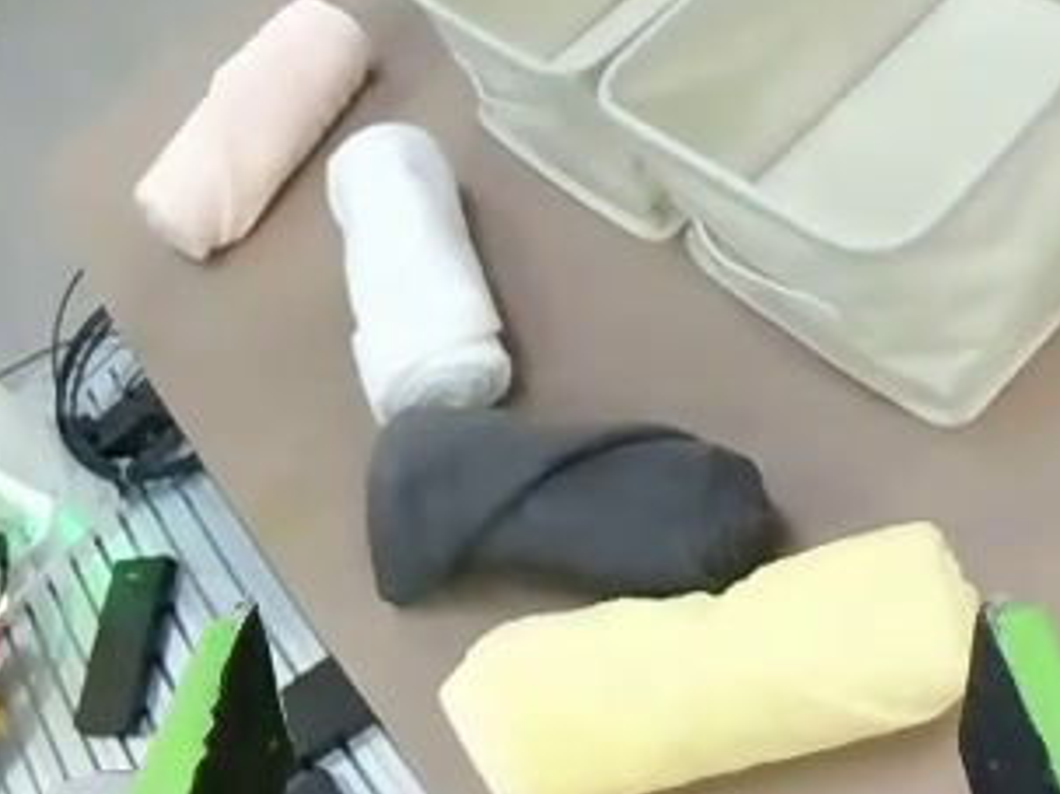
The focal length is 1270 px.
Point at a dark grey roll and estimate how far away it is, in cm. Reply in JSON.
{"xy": [620, 512], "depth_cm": 58.1}
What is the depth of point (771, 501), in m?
0.628
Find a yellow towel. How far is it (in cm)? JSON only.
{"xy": [620, 701], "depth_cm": 51.3}
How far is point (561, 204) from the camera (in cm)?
81.7
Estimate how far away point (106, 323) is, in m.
1.122
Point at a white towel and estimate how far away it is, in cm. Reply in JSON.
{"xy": [428, 327], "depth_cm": 69.9}
